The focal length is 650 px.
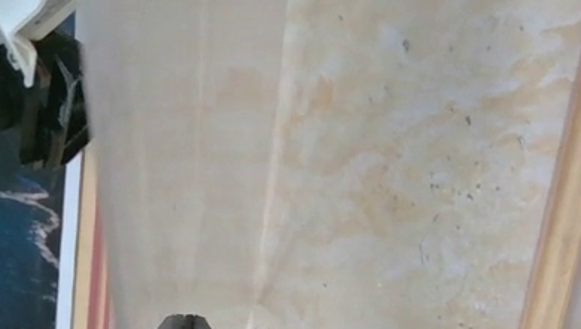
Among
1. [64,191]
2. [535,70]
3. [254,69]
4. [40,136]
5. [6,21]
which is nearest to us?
[6,21]

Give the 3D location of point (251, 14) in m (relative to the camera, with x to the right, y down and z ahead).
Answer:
(-0.028, -0.099, 0.441)

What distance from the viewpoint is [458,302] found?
0.383 meters

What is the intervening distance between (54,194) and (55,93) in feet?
0.565

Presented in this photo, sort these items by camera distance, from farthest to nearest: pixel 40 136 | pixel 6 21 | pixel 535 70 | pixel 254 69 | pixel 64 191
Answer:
1. pixel 64 191
2. pixel 254 69
3. pixel 40 136
4. pixel 535 70
5. pixel 6 21

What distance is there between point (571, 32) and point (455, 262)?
13.4 centimetres

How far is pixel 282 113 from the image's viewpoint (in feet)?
1.408

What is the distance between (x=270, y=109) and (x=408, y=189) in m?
0.105

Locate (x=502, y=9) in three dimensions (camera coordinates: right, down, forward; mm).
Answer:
(110, -81, 371)

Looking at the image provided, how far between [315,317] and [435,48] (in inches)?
7.12

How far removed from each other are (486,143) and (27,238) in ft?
1.242

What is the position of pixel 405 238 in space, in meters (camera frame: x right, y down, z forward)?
(0.067, 0.045, 0.396)

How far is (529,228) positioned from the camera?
14.43 inches

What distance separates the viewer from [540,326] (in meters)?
0.364

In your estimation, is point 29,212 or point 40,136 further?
point 29,212

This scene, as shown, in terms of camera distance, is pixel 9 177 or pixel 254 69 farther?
pixel 9 177

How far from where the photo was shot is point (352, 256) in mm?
410

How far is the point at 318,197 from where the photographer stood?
419mm

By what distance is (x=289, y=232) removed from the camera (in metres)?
0.429

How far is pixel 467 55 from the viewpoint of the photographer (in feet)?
1.244

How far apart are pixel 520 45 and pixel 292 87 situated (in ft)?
0.437

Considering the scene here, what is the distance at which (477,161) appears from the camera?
0.378 meters

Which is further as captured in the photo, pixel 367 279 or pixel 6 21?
pixel 367 279
